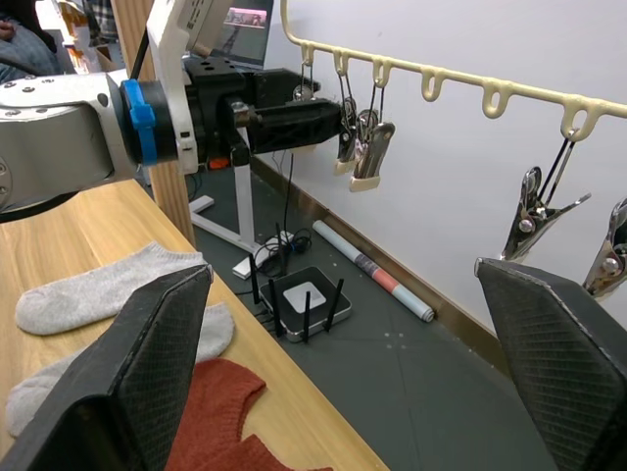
**How much distance separates the camera from the point at 202,115, in cm? A rough figure will do.**
Estimated at 22 cm.

**Between the point at 219,17 and the point at 99,255, how much farther out is the latter, in cm? A rough figure will do.**
That's about 25 cm.

**What depth would a depth sensor at the camera report for the point at 14,239, in cm? A rough figure will do.**
About 48 cm.

**Quick one: depth of the point at 255,150, in cm? A rough figure will do.**
Somewhere near 23 cm.

**Which is the far one, the point at 129,233 or the point at 518,290?**
The point at 129,233 is more distant.

